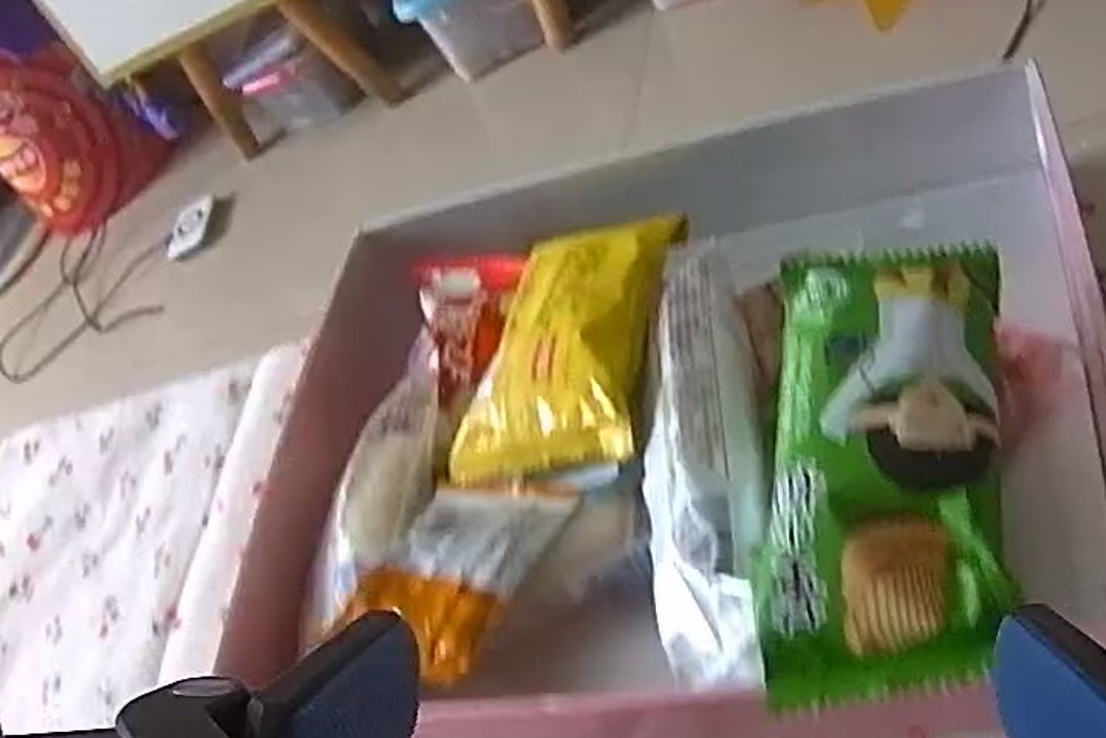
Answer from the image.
Is the green snack packet narrow enough for gripper fingers that max out at 6cm? (yes/no) Answer: yes
How does the pink box at (x=958, y=158) compare with the green snack packet in distance from the camera? Answer closer or farther. Answer: farther
Does the pink box at (x=958, y=158) need to move down or up in the image so that it reaches the green snack packet? Answer: down
which way would the pink box at (x=958, y=158) have to go, left or right, to be in the middle of the frame horizontally? Answer: left
Which way should someone move the green snack packet so it appears centred left-to-right in the photo, with the camera unchanged? Answer: left
